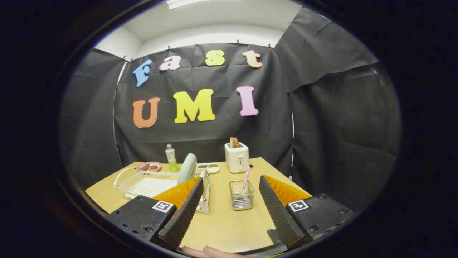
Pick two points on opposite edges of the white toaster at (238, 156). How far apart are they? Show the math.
Real span ≈ 12.6 cm
Endpoints: (225, 158), (248, 156)
Apparent span = √((248 - 225)² + (158 - 156)²) = 23 px
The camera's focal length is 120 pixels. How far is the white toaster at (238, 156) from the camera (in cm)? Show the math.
Distance from the camera = focal length × real span / apparent span = 120 × 12.6 / 23 = 65.7 cm
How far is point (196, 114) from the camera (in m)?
0.895
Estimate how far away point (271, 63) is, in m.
0.976
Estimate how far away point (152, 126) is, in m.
0.820
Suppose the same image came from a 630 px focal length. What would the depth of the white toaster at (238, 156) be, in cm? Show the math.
Distance from the camera = focal length × real span / apparent span = 630 × 12.6 / 23 = 345.1 cm
